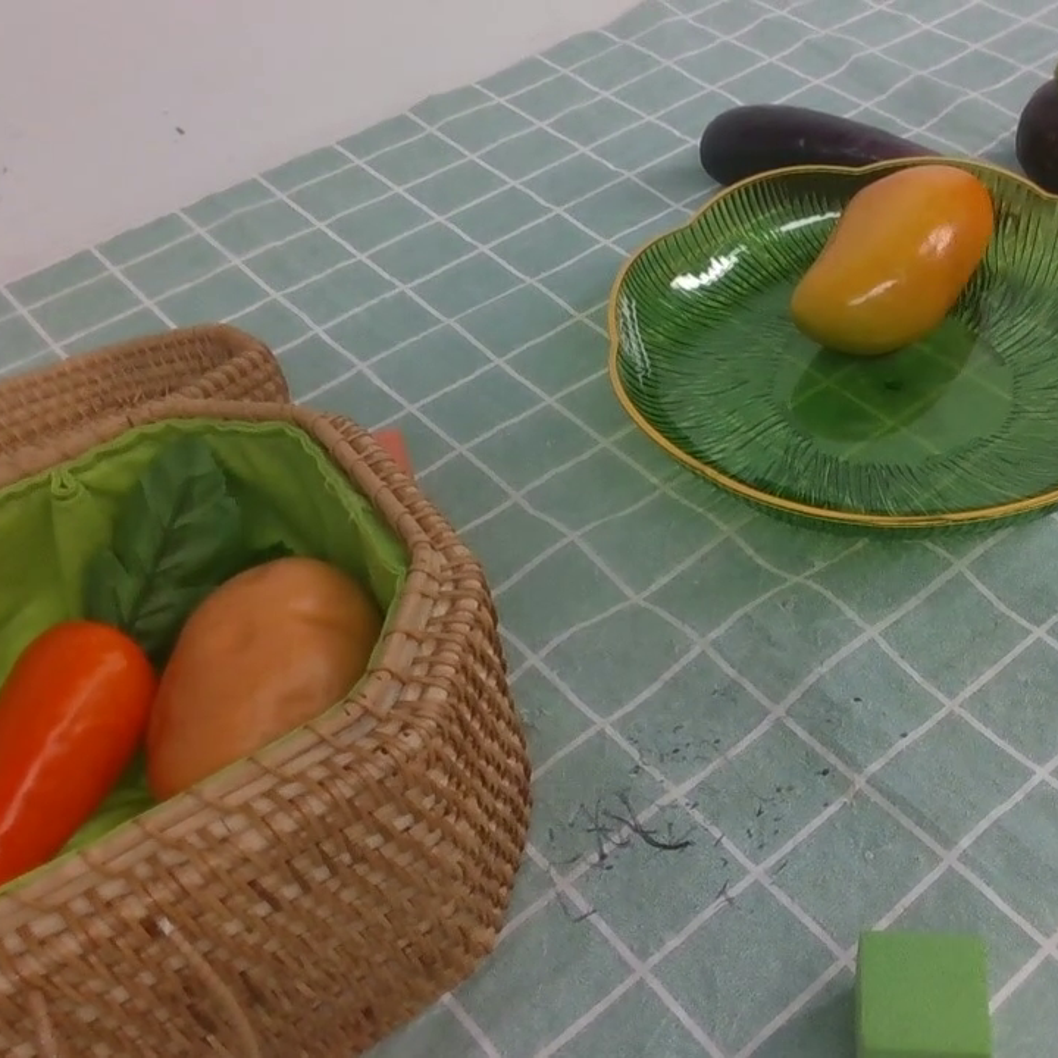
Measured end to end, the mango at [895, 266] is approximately 4in.
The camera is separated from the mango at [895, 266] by 21in.
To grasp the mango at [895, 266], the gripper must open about 2in.
